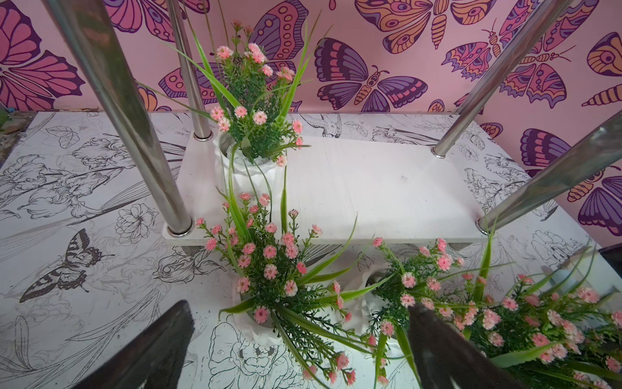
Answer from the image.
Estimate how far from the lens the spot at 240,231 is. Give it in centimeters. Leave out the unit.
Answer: 18.9
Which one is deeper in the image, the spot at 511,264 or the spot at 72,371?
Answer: spot at 511,264
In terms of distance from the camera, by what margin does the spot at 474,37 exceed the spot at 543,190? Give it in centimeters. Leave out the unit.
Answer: 25.4
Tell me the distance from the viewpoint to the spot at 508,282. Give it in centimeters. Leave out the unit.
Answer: 38.0
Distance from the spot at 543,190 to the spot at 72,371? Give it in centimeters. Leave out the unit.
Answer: 58.4
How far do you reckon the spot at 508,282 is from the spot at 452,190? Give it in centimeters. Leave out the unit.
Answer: 17.4
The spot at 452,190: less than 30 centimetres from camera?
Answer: no
